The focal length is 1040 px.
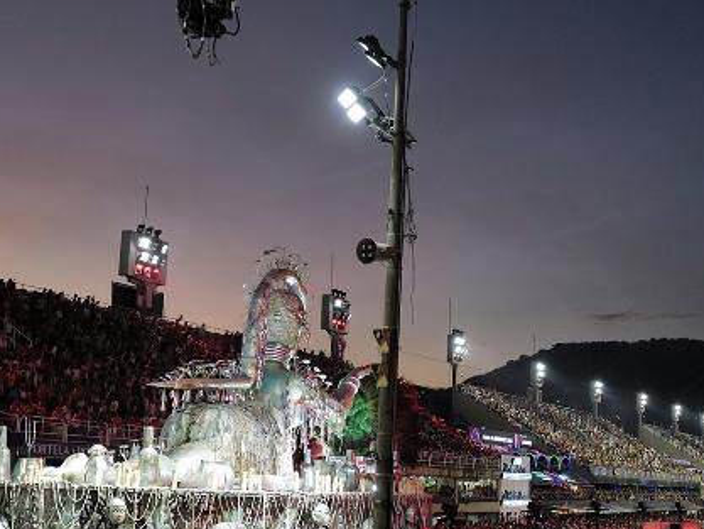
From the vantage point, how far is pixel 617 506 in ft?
206

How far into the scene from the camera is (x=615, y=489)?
70497 millimetres

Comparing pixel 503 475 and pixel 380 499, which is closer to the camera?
pixel 380 499

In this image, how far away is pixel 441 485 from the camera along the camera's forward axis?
1791 inches

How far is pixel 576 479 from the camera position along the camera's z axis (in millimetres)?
69641

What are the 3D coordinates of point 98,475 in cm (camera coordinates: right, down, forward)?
(-345, 289, 1425)

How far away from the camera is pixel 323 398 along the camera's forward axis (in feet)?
57.3

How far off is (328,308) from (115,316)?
2090 centimetres

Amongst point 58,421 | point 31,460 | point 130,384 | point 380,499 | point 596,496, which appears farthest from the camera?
point 596,496

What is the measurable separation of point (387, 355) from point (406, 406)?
125 feet

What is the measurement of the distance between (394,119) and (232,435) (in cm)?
670

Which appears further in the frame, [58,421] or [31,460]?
[58,421]

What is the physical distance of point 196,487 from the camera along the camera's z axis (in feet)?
46.7

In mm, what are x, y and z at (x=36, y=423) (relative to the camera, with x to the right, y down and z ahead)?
(-8935, 4527, 29790)

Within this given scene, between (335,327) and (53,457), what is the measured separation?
115 feet

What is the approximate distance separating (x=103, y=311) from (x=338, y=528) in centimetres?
3009

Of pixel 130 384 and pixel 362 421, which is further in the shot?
pixel 130 384

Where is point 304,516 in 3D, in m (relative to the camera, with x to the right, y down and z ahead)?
(-0.67, 3.61, 14.77)

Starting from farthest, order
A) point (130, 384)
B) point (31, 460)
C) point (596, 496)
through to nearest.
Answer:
point (596, 496) → point (130, 384) → point (31, 460)

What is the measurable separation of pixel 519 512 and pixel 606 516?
20.0ft

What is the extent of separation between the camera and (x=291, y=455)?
16.7 meters

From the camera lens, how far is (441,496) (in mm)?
44629

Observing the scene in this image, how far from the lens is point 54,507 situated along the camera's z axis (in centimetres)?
1401
